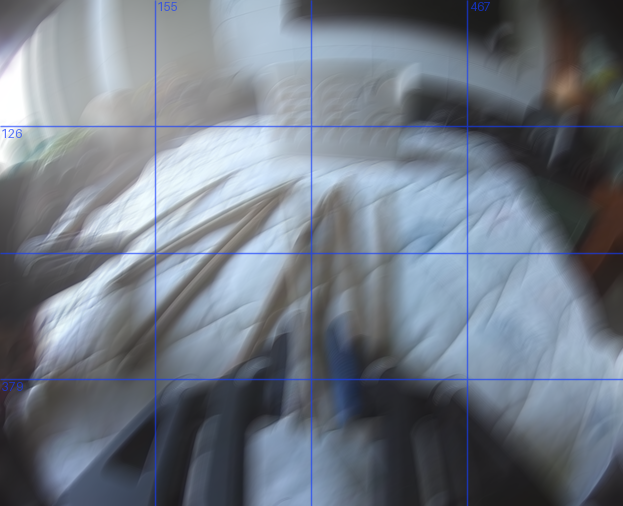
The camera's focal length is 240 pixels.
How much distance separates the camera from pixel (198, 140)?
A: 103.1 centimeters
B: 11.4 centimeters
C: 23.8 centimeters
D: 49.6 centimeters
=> D
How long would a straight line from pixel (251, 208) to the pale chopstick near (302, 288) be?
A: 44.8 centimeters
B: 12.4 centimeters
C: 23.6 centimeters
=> B
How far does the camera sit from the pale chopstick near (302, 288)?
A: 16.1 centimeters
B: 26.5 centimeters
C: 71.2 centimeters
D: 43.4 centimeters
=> A
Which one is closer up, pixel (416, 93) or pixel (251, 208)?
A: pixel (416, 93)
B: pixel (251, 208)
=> B
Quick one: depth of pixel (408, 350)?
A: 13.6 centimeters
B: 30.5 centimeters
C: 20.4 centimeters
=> A
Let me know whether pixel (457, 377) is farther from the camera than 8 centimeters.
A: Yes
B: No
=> A
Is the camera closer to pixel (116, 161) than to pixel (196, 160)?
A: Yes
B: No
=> B
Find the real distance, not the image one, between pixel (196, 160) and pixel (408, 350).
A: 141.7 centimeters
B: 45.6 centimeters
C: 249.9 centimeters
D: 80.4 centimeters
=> B
